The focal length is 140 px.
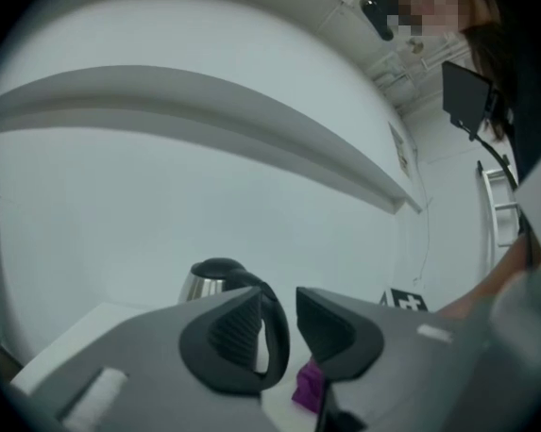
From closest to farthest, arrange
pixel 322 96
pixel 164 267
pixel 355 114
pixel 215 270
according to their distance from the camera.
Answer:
pixel 215 270
pixel 164 267
pixel 322 96
pixel 355 114

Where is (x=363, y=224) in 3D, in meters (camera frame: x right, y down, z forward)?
(0.487, 0.044, 0.664)

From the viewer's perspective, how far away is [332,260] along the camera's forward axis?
1.789 ft

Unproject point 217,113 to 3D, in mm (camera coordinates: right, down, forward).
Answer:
(-174, -335, 397)

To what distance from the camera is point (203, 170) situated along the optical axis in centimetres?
38.1

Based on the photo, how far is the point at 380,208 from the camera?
0.771 meters

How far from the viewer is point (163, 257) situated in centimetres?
31.6

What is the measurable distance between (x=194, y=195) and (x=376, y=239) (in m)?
0.930

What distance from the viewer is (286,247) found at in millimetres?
464

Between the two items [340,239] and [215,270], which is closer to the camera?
[215,270]

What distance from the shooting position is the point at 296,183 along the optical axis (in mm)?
509

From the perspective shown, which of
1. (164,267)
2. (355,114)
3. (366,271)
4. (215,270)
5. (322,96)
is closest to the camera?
(215,270)

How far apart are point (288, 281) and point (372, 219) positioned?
2.063ft

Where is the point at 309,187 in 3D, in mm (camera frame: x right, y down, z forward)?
(149, -112, 532)

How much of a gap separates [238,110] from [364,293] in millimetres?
1008

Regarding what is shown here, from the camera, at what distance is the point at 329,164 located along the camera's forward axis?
23.35 inches

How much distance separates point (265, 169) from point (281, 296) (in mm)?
432

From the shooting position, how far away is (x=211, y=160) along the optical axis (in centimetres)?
39.3

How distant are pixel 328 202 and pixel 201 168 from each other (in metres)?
0.483

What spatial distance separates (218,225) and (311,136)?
435 mm

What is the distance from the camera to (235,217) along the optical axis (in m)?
0.407

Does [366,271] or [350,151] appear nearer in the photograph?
[350,151]
